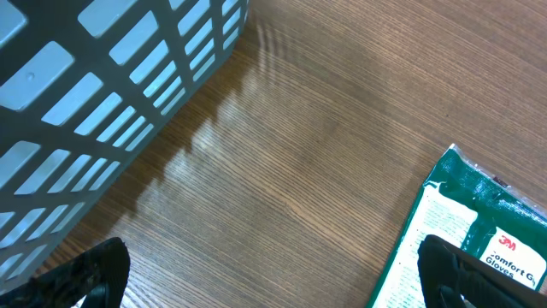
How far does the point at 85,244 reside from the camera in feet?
0.776

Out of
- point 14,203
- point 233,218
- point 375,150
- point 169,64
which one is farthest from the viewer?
point 375,150

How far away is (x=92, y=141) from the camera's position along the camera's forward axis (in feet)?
0.496

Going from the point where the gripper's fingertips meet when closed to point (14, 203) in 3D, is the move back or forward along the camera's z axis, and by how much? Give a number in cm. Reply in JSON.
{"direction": "forward", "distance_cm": 3.4}

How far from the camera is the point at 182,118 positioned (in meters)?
0.264

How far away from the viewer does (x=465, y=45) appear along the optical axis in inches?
11.99

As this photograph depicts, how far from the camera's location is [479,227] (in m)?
0.252

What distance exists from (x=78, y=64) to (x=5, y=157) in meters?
0.045

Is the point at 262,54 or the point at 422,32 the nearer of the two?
the point at 262,54

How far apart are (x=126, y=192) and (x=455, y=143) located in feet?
1.058

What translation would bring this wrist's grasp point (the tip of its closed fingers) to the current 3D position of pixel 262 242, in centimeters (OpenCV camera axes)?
(-1.0, 4.5, 15.3)

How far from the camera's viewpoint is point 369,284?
24.9 cm

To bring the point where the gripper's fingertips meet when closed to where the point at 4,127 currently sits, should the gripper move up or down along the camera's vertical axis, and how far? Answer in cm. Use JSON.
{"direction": "up", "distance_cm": 4.3}

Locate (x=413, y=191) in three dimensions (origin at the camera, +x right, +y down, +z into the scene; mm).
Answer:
(134, 36, 268)

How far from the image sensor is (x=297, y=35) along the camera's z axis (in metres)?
0.290

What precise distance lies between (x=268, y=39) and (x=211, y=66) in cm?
8.2

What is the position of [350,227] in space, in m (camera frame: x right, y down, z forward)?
(0.070, 0.067, 0.257)

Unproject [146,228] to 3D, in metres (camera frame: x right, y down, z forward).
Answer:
(-0.113, 0.065, 0.243)

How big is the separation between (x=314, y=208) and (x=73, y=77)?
206 mm

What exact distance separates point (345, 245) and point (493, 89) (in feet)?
0.768

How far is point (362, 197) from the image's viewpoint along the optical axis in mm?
263

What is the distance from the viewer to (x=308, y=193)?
0.852 ft

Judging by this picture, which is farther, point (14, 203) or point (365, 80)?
point (365, 80)

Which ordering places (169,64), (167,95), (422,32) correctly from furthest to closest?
(422,32) > (167,95) > (169,64)

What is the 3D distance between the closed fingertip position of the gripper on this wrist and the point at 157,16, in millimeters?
114

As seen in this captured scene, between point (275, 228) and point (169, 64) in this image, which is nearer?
point (169, 64)

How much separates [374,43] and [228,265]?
10.53 inches
